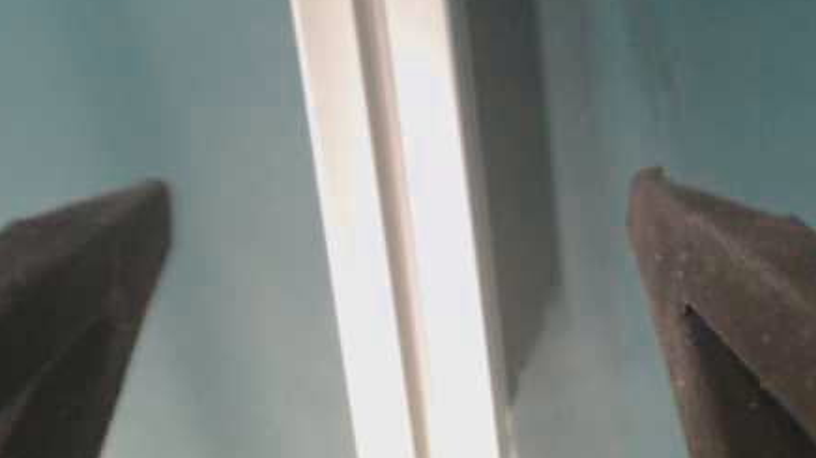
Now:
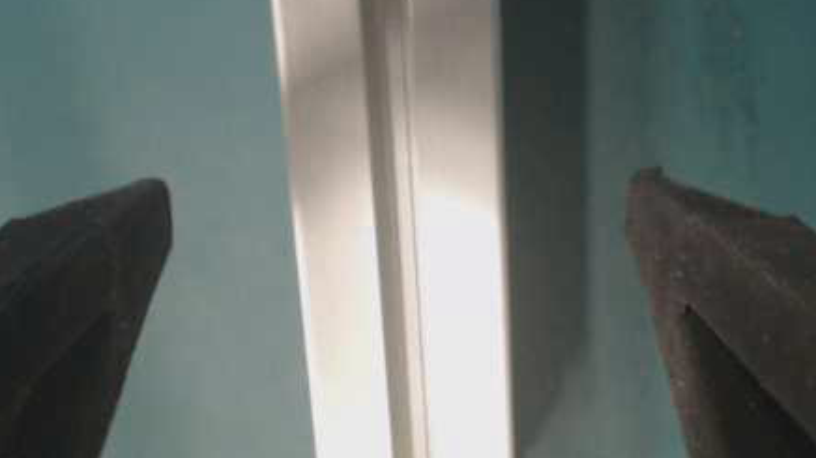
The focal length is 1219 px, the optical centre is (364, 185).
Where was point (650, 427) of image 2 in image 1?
[617, 350]
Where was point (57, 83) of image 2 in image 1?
[138, 91]
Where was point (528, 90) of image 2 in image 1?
[497, 78]
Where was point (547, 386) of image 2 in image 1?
[532, 320]
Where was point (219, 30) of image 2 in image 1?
[259, 44]
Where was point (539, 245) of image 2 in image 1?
[516, 202]
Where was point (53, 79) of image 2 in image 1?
[135, 89]
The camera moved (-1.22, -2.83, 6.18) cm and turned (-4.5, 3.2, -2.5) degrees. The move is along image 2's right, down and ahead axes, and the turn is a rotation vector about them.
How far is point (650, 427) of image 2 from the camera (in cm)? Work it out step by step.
In image 1: (617, 350)
Lens distortion: small
With the camera's turn undone = (617, 350) rotated by (4.5, -3.2, 2.5) degrees = (540, 261)
Parallax in y = 261 - 427 = -166 px
Pixels from centre = 261 - 185 = 76 px
Depth = (focal length * move down - pixels from centre * move ahead) / parallax = (1219 * (-2.83) - 76 * 6.18) / (-166) = (-3449.77 - 469.68) / (-166) = -3919.45 / (-166) = 23.6 cm
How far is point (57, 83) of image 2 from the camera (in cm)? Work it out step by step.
In image 1: (138, 91)
Lens distortion: small
With the camera's turn undone = (138, 91) rotated by (4.5, -3.2, 2.5) degrees = (71, -19)
Parallax in y = -19 - 83 = -102 px
Pixels from centre = -19 - 185 = -204 px
Depth = (focal length * move down - pixels from centre * move ahead) / parallax = (1219 * (-2.83) - (-204) * 6.18) / (-102) = (-3449.77 - (-1260.72)) / (-102) = -2189.05 / (-102) = 21.5 cm
